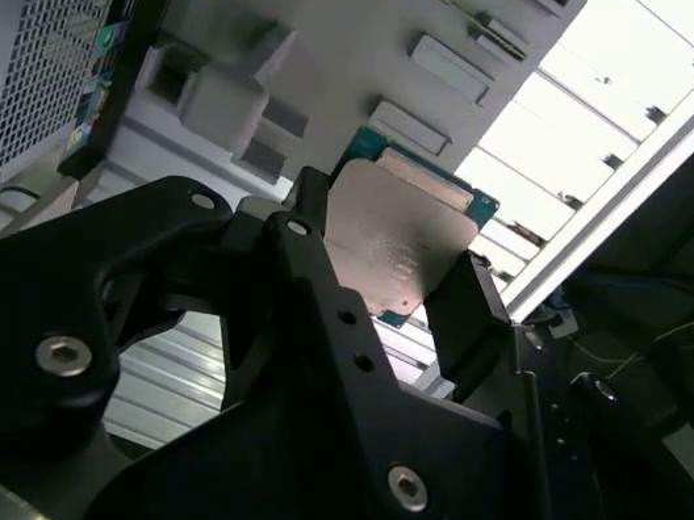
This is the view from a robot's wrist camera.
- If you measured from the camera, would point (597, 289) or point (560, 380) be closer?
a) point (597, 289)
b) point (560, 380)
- b
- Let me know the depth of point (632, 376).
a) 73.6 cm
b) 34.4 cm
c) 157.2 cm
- c
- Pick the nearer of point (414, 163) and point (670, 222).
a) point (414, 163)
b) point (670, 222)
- a
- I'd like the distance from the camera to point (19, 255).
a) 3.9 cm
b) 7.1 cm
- b
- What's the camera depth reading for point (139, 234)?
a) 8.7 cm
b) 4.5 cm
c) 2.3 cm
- a
